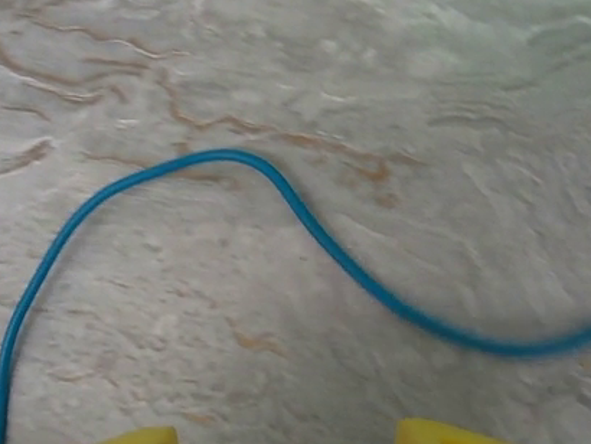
Input: Depth reading at point (570, 205)?
1) 124 mm
2) 62 mm
Output: 1)
Input: What's farther from the viewpoint: point (415, 384) or point (35, 160)?
1) point (415, 384)
2) point (35, 160)
Output: 2)
Input: Tell me the distance between the camera and point (317, 25).
1) 324 mm
2) 34 mm
3) 153 mm
4) 72 mm
Output: 3)
Input: Based on this photo, what's the distance between point (570, 205) and point (154, 178)?
1) 41 mm
2) 64 mm
3) 100 mm
Output: 3)
Input: Work out how far point (342, 33) is from point (323, 7). I need it in millimetres.
Output: 10 mm
